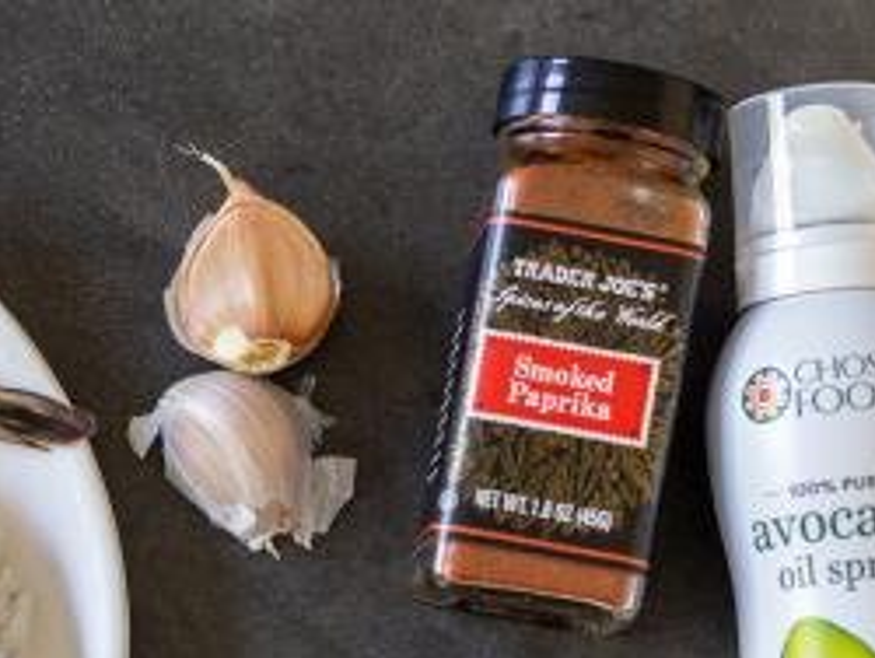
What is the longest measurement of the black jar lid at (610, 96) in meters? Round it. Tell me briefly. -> Lengthwise, the black jar lid at (610, 96) comes in at around 0.04 m.
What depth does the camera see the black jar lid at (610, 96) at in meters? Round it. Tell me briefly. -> From the viewpoint of this photo, the black jar lid at (610, 96) is 0.58 m away.
